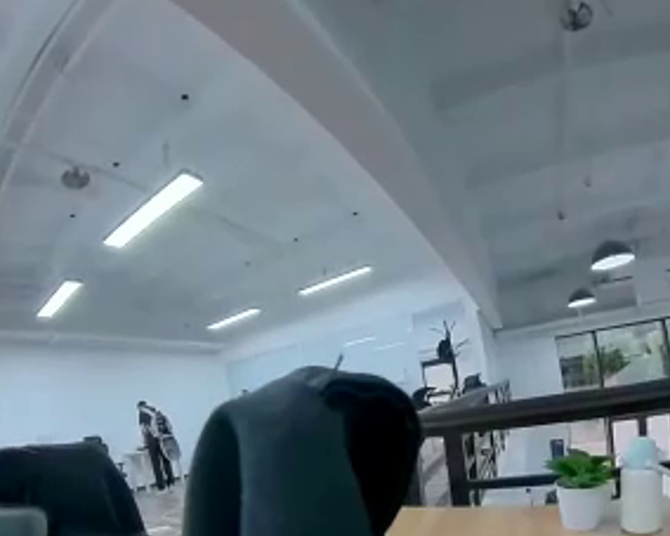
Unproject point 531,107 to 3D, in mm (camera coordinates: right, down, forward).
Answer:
(1979, -1747, 3565)

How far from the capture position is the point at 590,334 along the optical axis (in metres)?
6.559

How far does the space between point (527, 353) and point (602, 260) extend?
3966 mm

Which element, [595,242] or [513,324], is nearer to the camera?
[595,242]

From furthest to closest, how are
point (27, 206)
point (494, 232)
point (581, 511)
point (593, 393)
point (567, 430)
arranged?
point (567, 430) > point (494, 232) > point (27, 206) > point (593, 393) > point (581, 511)

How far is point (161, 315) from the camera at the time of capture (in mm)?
6262

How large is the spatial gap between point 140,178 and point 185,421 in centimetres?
461.1

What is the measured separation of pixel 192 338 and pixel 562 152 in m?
6.581

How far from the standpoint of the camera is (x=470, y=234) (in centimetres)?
581.8

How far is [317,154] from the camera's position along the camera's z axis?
3985mm

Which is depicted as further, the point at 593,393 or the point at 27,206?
the point at 27,206

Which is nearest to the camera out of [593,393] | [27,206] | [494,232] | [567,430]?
[593,393]

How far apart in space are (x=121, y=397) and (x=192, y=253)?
2.870m

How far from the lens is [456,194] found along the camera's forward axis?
4.948 meters

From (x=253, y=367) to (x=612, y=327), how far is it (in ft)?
23.900

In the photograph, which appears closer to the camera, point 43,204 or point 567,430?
point 43,204

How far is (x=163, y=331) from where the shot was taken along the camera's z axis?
6.158 meters

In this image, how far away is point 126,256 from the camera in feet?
16.071

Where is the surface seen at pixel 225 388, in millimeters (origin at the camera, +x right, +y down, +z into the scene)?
(-2269, 2376, 6795)

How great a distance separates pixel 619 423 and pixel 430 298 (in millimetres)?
6247

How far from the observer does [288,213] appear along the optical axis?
4963mm

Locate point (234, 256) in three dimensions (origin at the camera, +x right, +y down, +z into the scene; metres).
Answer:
(-1.595, -0.230, 5.758)

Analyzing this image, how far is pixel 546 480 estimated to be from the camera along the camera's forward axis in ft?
2.732
